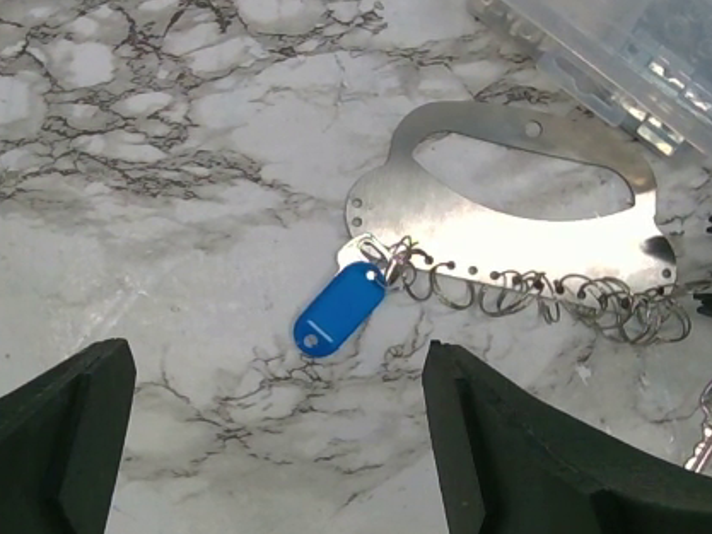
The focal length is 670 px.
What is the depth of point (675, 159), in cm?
30.5
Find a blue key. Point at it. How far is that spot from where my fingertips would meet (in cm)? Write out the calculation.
Where the fingertips would meet: pixel (277, 359), depth ≈ 14.9 cm
Blue key: pixel (354, 292), depth ≈ 28.9 cm
Ahead = object depth − fingertip depth = 28.9 − 14.9 = 14.0 cm
Right of the fingertips ≈ 2.7 cm
Down from the fingertips ≈ -1.1 cm
Straight-line distance = √(ahead² + right² + down²) = √(14.0² + 2.7² + (-1.1)²) = 14.3 cm
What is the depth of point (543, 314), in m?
0.297
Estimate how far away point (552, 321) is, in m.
0.297
